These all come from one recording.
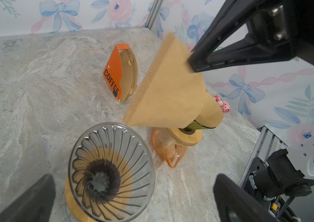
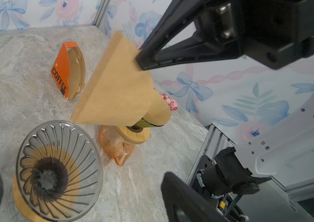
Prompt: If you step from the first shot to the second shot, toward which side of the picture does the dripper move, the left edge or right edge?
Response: Left edge

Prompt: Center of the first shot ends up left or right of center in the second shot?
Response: Left

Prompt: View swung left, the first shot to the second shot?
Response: No

